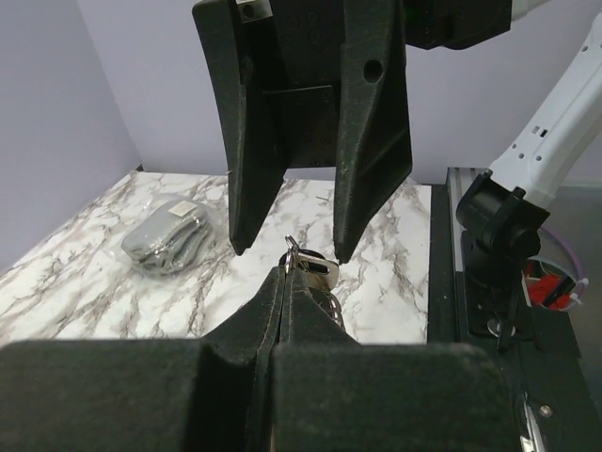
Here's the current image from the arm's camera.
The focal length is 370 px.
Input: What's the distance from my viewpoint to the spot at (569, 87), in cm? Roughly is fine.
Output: 36 cm.
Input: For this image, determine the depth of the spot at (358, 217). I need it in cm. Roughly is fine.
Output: 16 cm.
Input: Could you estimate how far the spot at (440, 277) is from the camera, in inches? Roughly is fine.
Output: 21 in.
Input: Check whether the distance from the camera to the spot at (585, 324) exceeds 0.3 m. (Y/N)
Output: Y.
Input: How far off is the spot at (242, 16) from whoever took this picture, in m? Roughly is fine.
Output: 0.18 m.
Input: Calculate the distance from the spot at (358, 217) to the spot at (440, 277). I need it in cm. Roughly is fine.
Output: 41 cm.
